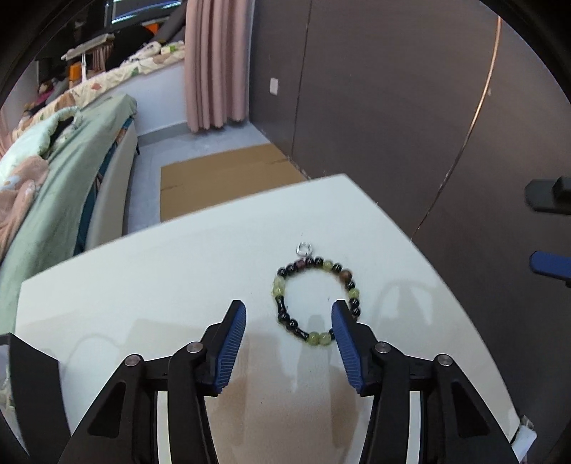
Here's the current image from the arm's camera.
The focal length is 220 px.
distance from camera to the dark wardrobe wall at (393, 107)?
0.452 m
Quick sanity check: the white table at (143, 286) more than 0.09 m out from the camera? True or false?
true
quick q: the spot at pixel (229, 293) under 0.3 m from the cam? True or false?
true
